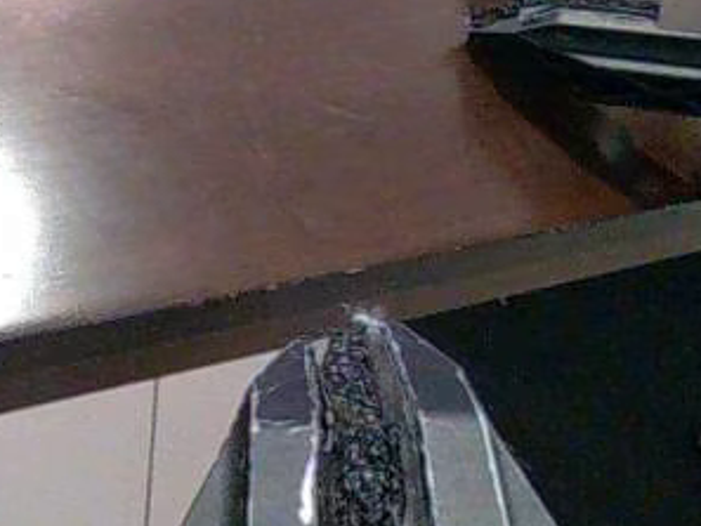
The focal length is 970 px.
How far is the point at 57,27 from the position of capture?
25.2cm

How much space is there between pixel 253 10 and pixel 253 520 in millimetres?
227

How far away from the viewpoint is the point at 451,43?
29.4cm

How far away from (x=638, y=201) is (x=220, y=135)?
0.383 ft

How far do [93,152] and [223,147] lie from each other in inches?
1.33

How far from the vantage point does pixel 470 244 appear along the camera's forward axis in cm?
25.2

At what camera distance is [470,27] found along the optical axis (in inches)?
11.76

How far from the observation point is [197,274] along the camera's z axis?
0.728ft

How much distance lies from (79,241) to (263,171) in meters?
0.053

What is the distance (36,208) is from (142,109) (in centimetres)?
4.3

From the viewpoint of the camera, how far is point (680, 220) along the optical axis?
0.949 feet

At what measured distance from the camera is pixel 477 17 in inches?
11.79

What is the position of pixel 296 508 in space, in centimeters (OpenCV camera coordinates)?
(-0.4, 1.9, 7.6)

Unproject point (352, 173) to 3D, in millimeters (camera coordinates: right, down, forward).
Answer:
(0, -24, 254)

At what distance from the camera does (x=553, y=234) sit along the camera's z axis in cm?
26.3

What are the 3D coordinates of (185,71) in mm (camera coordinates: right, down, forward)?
(-45, -52, 258)

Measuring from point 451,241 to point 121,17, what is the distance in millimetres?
110

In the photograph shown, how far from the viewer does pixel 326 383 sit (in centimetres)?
9.1
